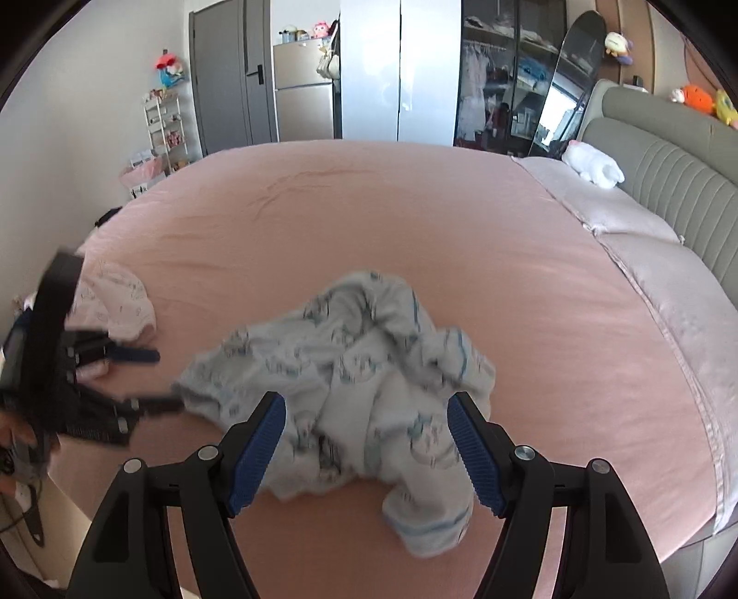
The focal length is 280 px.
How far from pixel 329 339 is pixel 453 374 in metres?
0.109

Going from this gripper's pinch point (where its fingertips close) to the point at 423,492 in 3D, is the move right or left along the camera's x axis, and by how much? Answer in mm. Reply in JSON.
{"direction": "right", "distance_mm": 28}

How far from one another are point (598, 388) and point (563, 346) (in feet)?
0.223

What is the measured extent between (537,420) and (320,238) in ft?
1.263

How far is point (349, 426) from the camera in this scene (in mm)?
168

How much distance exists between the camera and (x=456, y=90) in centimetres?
131.5

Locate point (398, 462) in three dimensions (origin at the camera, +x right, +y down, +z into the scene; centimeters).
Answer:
(1.7, 8.1, 14.5)

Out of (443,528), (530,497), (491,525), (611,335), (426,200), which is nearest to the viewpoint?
(530,497)

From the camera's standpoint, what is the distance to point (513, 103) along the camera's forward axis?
132.1cm

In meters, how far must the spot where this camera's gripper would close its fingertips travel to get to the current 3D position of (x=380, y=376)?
0.068

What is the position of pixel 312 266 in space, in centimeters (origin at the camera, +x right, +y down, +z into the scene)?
(-7.7, -7.2, 37.9)

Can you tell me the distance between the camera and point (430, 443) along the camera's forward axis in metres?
0.148

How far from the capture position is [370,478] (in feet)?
0.620

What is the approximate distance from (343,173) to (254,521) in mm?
758

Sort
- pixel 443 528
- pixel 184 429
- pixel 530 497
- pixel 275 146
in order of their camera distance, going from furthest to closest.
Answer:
pixel 275 146 > pixel 184 429 > pixel 443 528 > pixel 530 497

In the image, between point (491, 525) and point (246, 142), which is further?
point (246, 142)

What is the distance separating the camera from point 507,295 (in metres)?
0.341

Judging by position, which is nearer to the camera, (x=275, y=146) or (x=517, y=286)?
(x=517, y=286)

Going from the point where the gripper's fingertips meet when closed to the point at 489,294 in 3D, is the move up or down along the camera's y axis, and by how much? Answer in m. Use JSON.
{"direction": "up", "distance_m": 0.068}

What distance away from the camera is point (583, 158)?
0.711 meters

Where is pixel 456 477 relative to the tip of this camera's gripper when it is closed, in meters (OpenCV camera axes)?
(0.047, 0.050, 0.004)

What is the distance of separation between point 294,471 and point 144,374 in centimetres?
22.5

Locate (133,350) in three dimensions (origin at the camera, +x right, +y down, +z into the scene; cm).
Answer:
(-22.0, 3.0, 19.8)

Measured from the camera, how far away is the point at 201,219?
1.703ft

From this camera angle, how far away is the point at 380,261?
15.20 inches

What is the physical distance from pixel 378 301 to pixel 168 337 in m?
0.256
